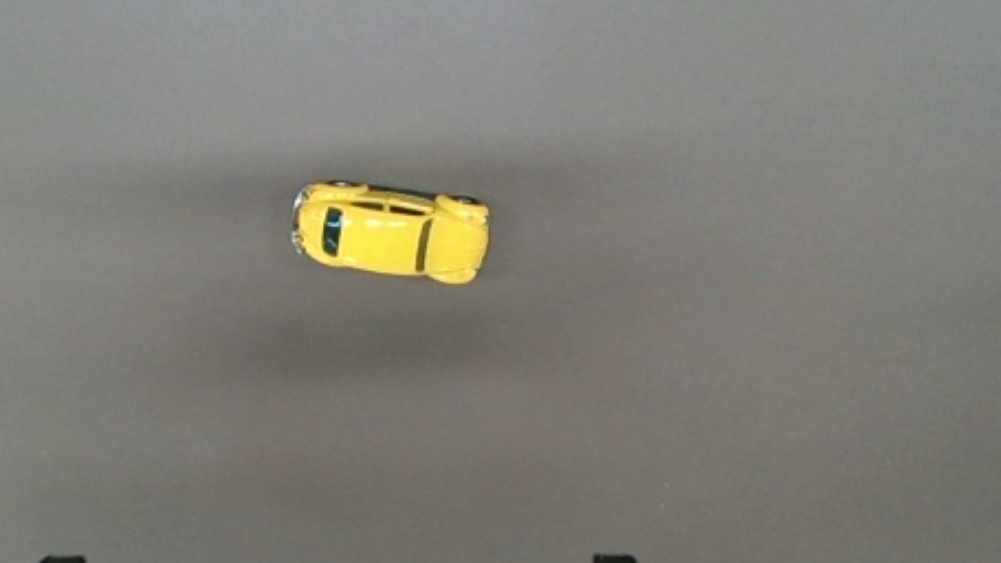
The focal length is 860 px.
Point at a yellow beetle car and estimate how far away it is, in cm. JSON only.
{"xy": [392, 232], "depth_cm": 45.4}
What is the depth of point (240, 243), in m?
0.491
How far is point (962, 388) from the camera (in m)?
0.531
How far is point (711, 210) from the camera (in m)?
0.492
